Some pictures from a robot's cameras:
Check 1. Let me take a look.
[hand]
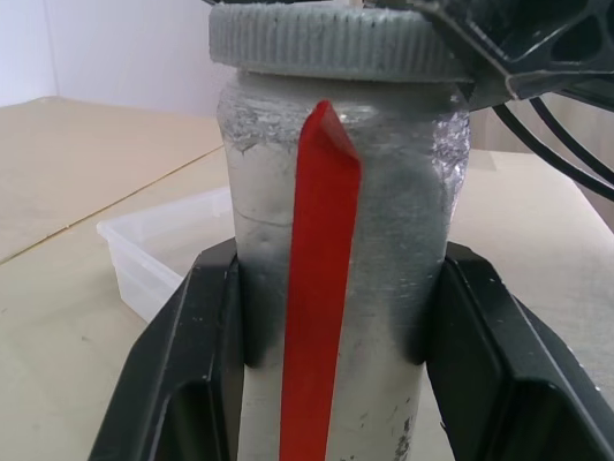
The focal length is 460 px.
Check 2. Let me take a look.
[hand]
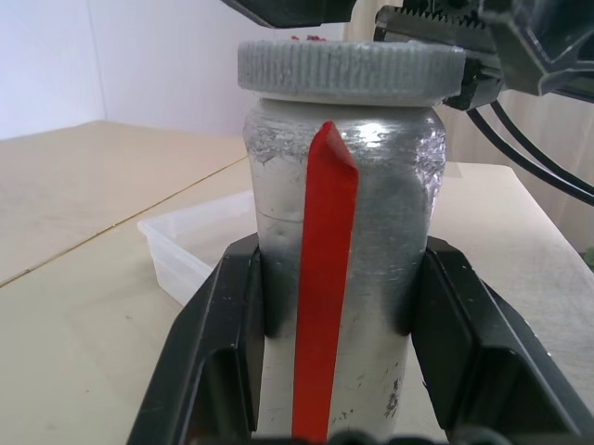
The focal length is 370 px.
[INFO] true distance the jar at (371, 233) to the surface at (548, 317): 8.9 inches
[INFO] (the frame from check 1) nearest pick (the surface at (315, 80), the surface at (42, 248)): the surface at (315, 80)
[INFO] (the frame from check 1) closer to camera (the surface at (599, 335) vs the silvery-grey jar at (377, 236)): the silvery-grey jar at (377, 236)
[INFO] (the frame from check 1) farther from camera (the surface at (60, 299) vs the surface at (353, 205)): the surface at (60, 299)
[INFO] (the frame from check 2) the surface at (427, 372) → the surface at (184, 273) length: 6.2 inches
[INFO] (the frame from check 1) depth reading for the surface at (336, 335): 3.0 inches
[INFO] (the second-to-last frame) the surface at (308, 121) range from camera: 2.6 inches
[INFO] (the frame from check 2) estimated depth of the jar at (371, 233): 2.7 inches
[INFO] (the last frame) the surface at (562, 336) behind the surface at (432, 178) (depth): 5.6 inches
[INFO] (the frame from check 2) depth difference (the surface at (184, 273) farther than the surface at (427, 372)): 5.1 inches
